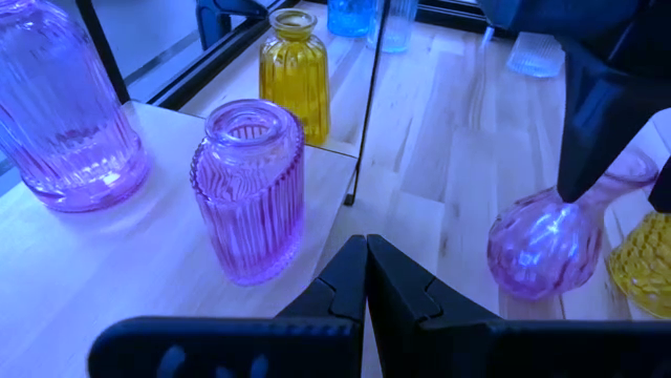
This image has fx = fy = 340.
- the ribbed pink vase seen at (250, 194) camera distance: 135mm
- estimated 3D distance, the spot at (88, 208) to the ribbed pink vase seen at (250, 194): 132mm
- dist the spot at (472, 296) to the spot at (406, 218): 75mm
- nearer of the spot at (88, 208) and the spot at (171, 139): The spot at (88, 208)
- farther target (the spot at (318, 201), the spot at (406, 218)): The spot at (406, 218)
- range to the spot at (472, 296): 231mm
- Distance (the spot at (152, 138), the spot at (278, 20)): 129mm
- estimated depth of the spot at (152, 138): 250mm
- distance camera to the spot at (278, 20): 258mm
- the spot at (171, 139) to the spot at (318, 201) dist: 123mm
